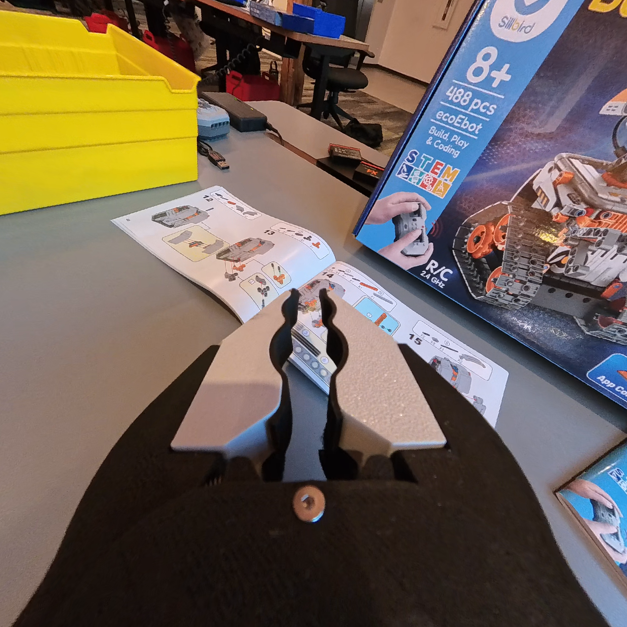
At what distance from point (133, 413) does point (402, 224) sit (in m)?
0.252

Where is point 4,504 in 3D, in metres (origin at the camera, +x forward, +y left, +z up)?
(0.124, 0.141, -0.087)

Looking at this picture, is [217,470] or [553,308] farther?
[553,308]

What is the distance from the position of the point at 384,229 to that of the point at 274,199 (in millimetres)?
156

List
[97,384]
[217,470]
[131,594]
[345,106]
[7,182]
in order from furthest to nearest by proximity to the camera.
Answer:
[345,106]
[7,182]
[97,384]
[217,470]
[131,594]

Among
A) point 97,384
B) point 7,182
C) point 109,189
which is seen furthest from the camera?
point 109,189

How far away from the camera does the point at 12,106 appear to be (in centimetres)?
19.7

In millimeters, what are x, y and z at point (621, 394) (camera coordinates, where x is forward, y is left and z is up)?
(198, -227, -60)

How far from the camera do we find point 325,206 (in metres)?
0.357

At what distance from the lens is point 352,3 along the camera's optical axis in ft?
7.920

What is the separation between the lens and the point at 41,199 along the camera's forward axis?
0.809 feet

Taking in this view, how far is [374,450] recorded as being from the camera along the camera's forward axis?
0.066 meters

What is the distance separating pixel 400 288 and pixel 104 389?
254 millimetres

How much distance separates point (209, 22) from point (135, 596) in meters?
3.073

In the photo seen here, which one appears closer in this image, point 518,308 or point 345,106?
point 518,308

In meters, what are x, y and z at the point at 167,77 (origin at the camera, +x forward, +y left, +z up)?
(0.295, 0.157, 0.254)

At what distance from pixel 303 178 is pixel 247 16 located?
2.116m

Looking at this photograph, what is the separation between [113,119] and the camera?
0.239 m

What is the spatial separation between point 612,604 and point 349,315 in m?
0.210

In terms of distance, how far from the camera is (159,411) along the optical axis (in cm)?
7.2

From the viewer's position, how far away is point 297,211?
13.20 inches

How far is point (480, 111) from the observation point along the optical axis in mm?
207

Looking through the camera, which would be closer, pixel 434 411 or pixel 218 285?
pixel 434 411
